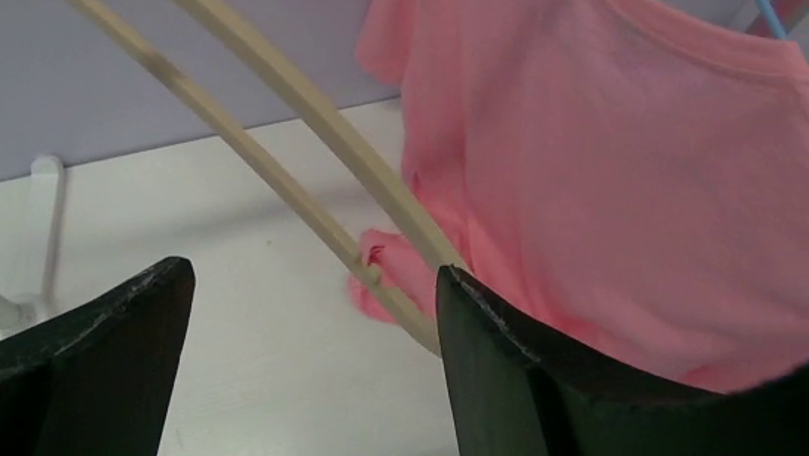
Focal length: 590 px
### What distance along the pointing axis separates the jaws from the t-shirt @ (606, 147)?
~18.2 cm.

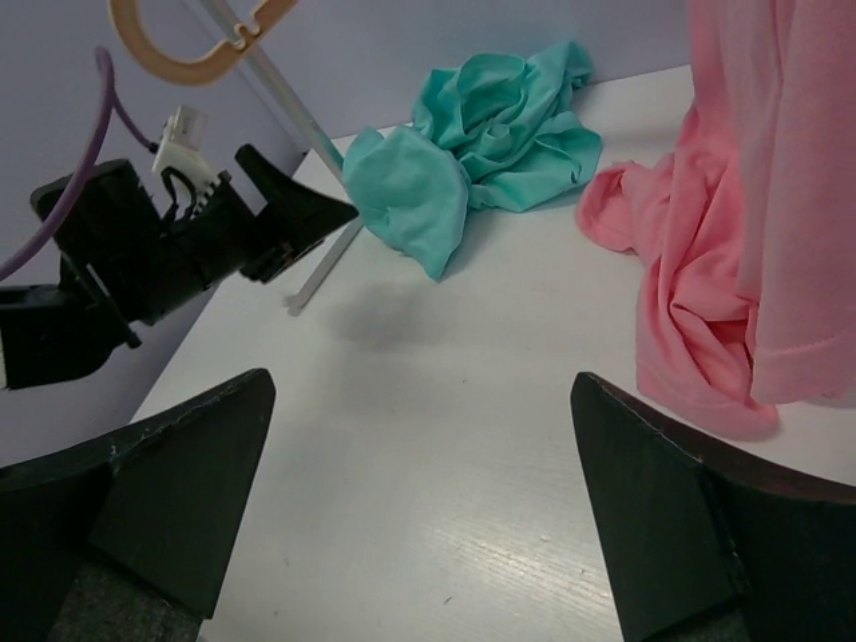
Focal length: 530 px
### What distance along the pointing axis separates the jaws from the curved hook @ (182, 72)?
~26.5 cm.

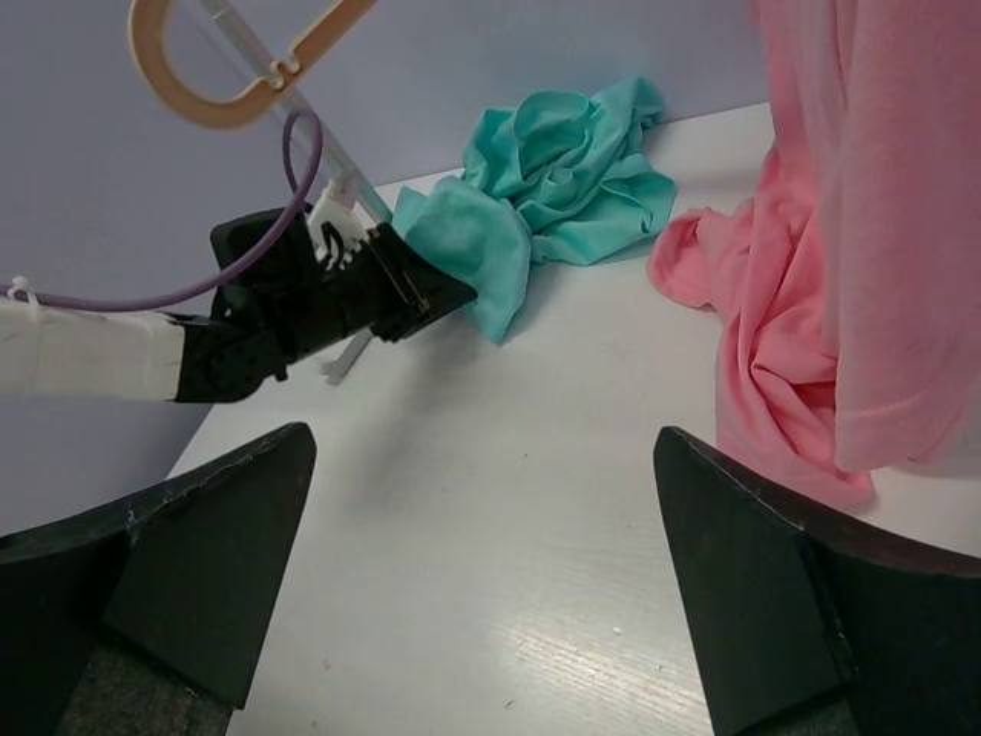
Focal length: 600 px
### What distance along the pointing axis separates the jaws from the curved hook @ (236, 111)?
~27.9 cm.

